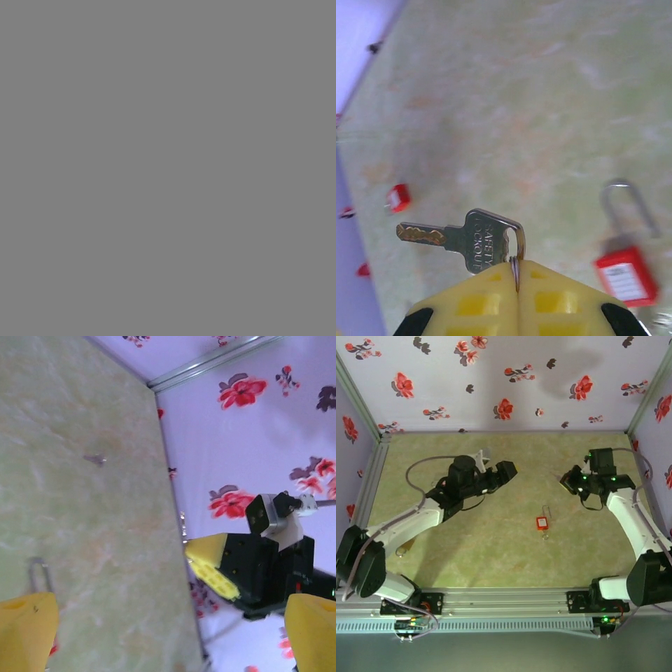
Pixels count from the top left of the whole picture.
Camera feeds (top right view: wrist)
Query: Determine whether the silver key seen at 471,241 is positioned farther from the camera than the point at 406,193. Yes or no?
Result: No
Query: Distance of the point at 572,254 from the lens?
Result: About 28.8 centimetres
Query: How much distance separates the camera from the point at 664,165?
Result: About 21.9 centimetres
